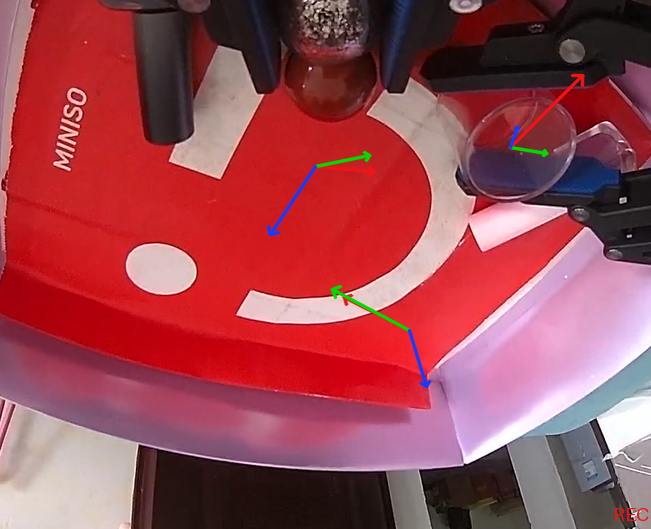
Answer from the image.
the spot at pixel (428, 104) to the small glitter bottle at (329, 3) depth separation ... 5.3 centimetres
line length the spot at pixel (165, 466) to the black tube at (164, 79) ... 81.6 centimetres
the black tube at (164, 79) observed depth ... 10.1 centimetres
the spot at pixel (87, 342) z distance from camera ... 17.1 centimetres
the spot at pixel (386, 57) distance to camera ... 9.6 centimetres
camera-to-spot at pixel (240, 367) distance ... 20.7 centimetres
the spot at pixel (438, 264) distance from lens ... 19.6 centimetres
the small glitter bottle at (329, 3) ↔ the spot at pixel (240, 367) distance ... 17.3 centimetres
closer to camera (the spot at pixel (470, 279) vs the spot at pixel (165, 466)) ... the spot at pixel (470, 279)
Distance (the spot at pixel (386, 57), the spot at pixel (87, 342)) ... 17.2 centimetres
